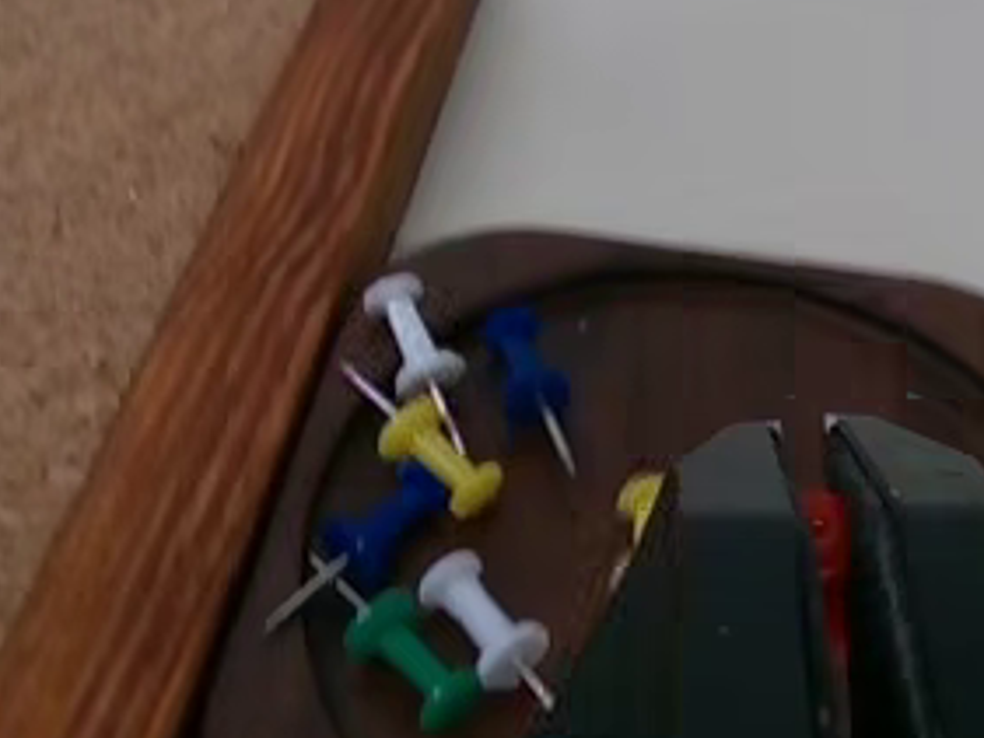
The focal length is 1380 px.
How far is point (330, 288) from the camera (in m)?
0.16
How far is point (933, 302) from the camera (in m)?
0.17
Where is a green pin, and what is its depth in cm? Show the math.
Position in the image: (383, 631)
Edge pixels: (366, 610), (468, 716)
Apparent size = √((468 - 366)² + (716 - 610)²) = 147 px
Real size ≈ 1.4 cm
Distance = focal length · real size / apparent size = 1380 · 1.4 / 147 = 13.1 cm
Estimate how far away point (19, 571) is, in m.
0.13
